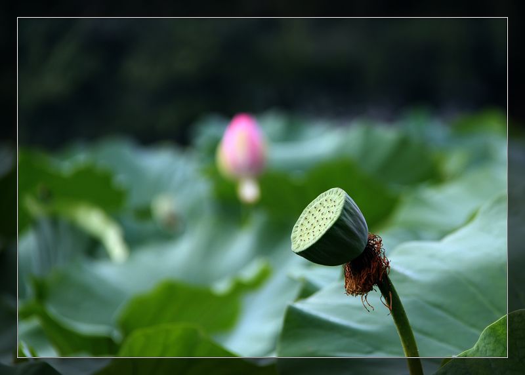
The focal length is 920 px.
Input: How long is the brown withered stamen at column 367, row 271 in actual size in centimetres? Digits only.
Output: 8.1
Input: How much is the width of the brown withered stamen at column 367, row 271 in centimetres? Digits only.
Output: 5.1
Input: Teleop here, how wide is the green seed pod at column 330, row 229 so I can set the jaws in centimetres? Digits only.
Output: 8.1
Input: Which is nearer to us in this shot, the large green leaf at column 425, row 292 or the brown withered stamen at column 367, row 271?
Output: brown withered stamen
Input: Based on this photo, what's the distance between the brown withered stamen at column 367, row 271 and the green seed pod at column 330, row 229 in centimetres? Digits only.
Output: 9.1
